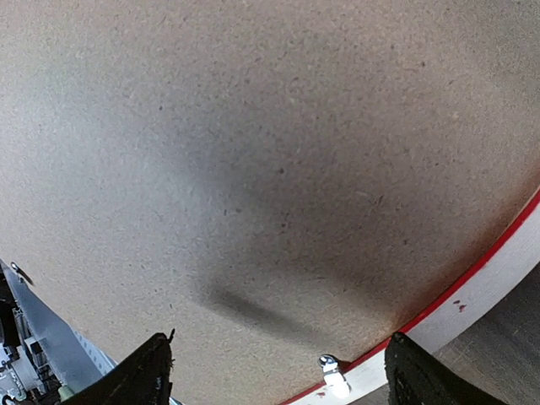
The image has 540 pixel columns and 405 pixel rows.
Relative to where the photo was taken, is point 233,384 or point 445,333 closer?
point 445,333

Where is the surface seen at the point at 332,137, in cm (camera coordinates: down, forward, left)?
(-1.8, 7.8, -1.6)

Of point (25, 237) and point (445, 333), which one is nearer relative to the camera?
point (445, 333)

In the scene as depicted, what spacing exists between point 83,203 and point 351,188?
0.350 ft

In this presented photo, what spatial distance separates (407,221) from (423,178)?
0.048ft

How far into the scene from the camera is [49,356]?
449 mm

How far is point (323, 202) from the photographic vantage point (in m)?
0.085

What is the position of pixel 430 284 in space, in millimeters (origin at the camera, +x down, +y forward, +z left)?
(30, 89, -56)

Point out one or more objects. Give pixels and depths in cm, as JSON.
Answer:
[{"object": "small metal turn clip", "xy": [331, 375], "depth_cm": 10.8}]

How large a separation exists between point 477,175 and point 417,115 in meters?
0.028

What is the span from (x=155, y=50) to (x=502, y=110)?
10.8cm

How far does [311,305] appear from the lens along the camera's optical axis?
0.332 ft

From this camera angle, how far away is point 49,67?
0.083 metres

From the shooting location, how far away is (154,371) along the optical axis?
0.077 meters

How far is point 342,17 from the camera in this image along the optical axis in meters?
0.065

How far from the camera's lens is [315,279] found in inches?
3.79

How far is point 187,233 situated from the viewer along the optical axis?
0.324ft

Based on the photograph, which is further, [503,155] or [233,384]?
[233,384]
